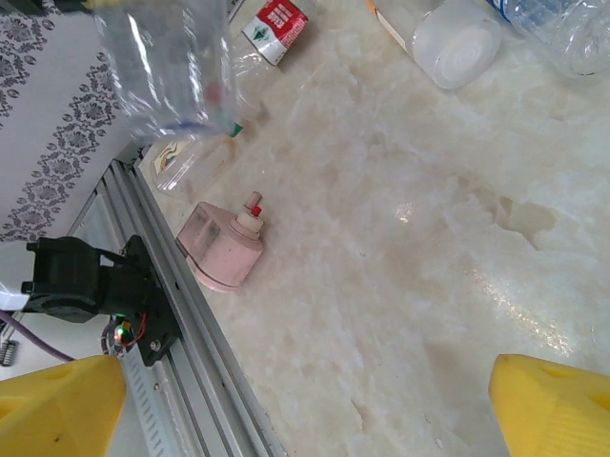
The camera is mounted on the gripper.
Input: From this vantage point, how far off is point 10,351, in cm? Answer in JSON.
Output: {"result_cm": 77.1}
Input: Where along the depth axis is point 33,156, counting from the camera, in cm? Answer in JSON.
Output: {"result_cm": 63.3}
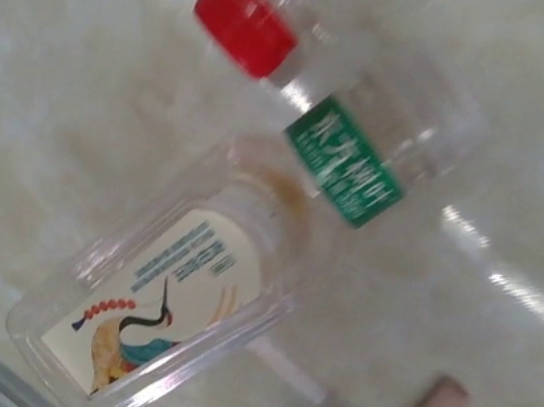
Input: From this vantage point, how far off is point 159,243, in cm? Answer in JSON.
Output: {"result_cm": 15.3}
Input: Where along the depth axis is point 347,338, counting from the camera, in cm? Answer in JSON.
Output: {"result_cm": 21.1}
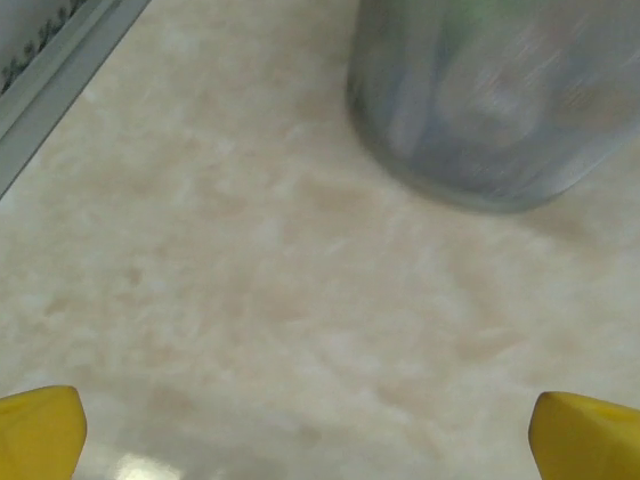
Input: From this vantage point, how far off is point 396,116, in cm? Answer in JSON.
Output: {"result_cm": 30.9}
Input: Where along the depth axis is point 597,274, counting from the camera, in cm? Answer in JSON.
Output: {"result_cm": 33.1}
